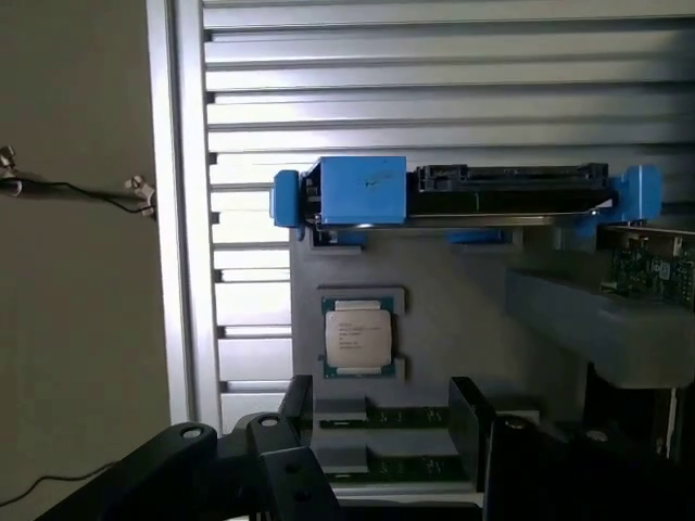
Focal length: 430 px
[request] camera to the cpu seen at (x=358, y=338) longer than camera to the blue-framed drive seen at (x=456, y=195)? Return a boolean.
[reply] True
[request] What depth does the camera see the spot at (x=349, y=289) at? Give it in centimeters. Answer in a sentence.
[reply] It's about 27.5 cm away.
[request] What's the camera depth reading for the spot at (x=280, y=377)? Give it in centimeters. Tell me briefly.
[reply] 29.4 cm or so.
[request] Camera distance of the spot at (x=356, y=25)? Give it in centimeters. Answer in a sentence.
[reply] It's about 27.3 cm away.
[request] In this picture, how far from the camera is the spot at (x=460, y=375)? Give it in centimeters. Answer in a sentence.
[reply] The camera is 28.6 cm from the spot at (x=460, y=375).
[request] Depth to the spot at (x=48, y=242), please. Give it in centimeters. Answer in a sentence.
[reply] The camera is 111.8 cm from the spot at (x=48, y=242).
[request] Give the depth of the spot at (x=28, y=236) relative to the camera. Give it in centimeters. Tell me briefly.
[reply] Estimated at 112.0 cm.
[request] Looking at this photo, what's the depth of the spot at (x=341, y=413)? Give it in centimeters. Answer in a sentence.
[reply] It's about 26.6 cm away.
